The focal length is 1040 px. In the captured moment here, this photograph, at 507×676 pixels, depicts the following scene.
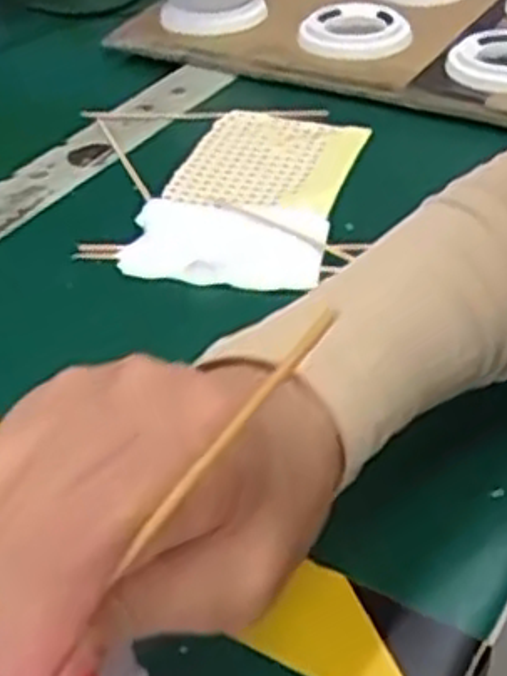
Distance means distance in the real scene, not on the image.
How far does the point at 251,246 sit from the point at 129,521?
1.022 ft

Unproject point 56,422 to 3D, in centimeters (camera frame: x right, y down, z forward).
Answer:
(-4.2, 1.8, 22.3)

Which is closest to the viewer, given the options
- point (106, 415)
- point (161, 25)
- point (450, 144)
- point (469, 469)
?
point (106, 415)

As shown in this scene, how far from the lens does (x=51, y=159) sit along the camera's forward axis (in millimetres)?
586

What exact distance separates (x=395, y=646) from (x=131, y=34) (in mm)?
518

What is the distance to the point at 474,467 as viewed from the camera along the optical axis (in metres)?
0.37

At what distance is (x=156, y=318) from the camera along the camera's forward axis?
1.570ft

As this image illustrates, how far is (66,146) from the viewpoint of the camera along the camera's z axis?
1.961 feet

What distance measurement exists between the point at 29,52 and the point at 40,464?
0.69m

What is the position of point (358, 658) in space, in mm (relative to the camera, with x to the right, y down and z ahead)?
(32, 98, 322)

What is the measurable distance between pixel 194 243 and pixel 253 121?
147 mm

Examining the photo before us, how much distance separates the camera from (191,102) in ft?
2.13

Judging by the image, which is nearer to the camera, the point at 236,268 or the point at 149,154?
the point at 236,268

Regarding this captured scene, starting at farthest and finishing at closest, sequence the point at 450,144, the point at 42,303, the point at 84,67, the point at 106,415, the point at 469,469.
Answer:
the point at 84,67, the point at 450,144, the point at 42,303, the point at 469,469, the point at 106,415

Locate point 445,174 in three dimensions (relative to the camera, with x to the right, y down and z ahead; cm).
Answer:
(10.5, -8.9, 56.5)

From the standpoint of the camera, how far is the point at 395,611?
13.34 inches

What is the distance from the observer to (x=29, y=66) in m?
0.85

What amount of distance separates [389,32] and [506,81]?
93mm

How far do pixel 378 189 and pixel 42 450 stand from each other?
14.44 inches

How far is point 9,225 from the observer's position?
1.770ft

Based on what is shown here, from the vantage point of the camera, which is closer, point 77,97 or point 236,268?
point 236,268

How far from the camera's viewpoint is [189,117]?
628 millimetres

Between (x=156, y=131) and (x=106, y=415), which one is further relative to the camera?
(x=156, y=131)
